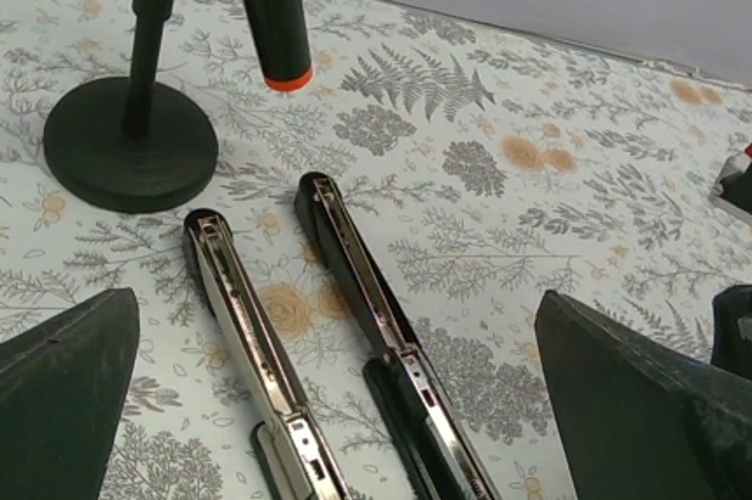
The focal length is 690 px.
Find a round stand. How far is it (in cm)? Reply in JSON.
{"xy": [123, 173], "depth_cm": 44.0}
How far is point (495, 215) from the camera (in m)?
0.548
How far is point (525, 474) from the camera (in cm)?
41.7
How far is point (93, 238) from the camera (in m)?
0.423
